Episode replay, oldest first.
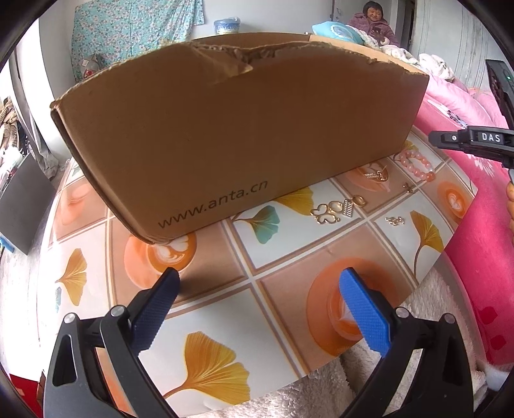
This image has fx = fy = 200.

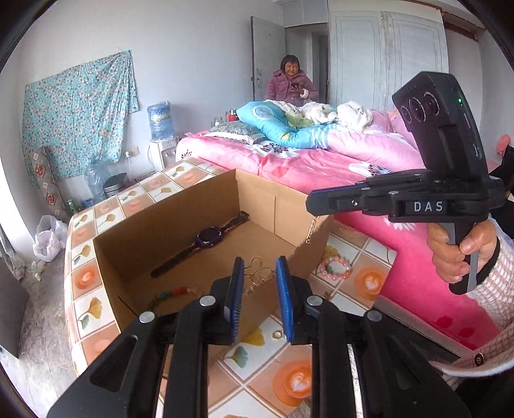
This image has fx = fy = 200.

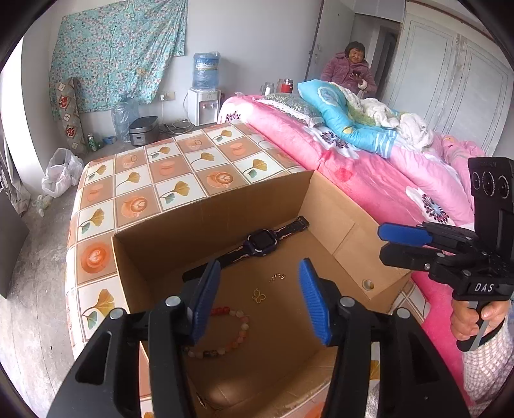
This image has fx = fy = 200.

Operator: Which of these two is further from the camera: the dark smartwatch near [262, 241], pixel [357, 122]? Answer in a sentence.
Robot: Pixel [357, 122] lies farther out.
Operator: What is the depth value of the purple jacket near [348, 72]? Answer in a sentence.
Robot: It's 137.1 centimeters away.
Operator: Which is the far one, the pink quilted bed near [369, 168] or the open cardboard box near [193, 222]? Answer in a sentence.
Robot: It would be the pink quilted bed.
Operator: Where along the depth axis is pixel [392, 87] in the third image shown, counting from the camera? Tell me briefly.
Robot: 176.4 centimeters from the camera.
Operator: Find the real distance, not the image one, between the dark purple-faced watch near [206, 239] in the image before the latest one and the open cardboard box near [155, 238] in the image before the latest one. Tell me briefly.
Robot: approx 9.8 centimeters
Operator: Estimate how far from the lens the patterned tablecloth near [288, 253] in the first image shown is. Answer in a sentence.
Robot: I'd estimate 12.7 centimeters.
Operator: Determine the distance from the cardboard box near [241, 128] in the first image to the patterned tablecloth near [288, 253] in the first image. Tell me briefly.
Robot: Approximately 8.2 centimeters.
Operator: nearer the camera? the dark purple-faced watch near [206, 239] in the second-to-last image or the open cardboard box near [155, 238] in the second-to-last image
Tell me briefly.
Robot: Looks like the open cardboard box.
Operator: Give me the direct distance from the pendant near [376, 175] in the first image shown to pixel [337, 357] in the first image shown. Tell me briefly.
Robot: Close to 16.9 centimeters.
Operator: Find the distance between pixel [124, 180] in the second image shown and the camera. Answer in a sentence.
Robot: It's about 145.3 centimeters away.
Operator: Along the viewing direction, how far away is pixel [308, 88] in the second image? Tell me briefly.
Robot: Maybe 175.3 centimeters.
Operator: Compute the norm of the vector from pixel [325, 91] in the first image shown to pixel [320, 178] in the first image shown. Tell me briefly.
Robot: Roughly 8.1 centimeters.
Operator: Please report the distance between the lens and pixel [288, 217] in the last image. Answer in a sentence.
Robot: It's about 36.3 centimeters away.
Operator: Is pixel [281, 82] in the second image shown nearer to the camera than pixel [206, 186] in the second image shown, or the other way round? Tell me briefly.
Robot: Pixel [206, 186] in the second image shown.
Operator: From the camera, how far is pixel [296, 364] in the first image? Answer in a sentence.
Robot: Pixel [296, 364] in the first image sits about 8.6 centimeters away.
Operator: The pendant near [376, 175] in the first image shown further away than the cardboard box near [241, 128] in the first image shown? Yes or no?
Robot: Yes
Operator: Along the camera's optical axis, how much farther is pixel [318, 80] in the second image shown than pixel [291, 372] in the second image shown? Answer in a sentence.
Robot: Pixel [318, 80] in the second image shown sits 225.4 centimeters further back.
